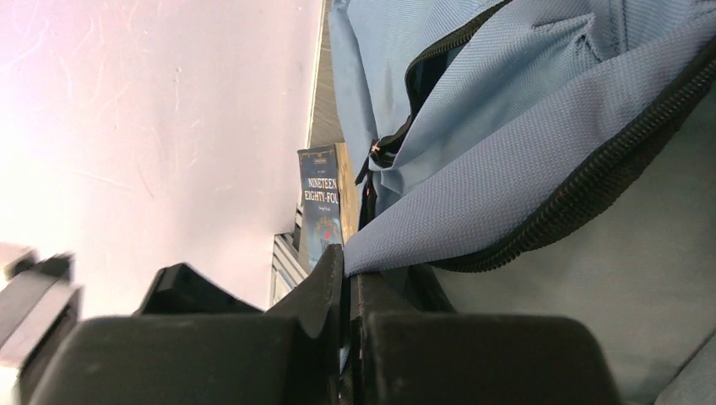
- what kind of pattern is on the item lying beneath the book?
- dark and light stripes
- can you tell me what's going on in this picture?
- a close-up from a gripper camera shows an open light blue fabric bag with black zips, with a copy of nineteen eighty-four and a pale scuffed surface off to the left.
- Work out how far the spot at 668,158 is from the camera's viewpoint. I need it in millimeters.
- About 173 millimeters
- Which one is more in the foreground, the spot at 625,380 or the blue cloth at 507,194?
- The blue cloth at 507,194
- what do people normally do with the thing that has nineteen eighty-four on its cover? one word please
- reading
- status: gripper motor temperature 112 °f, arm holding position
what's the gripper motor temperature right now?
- 112 °f
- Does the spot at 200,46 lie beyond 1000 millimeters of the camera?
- No
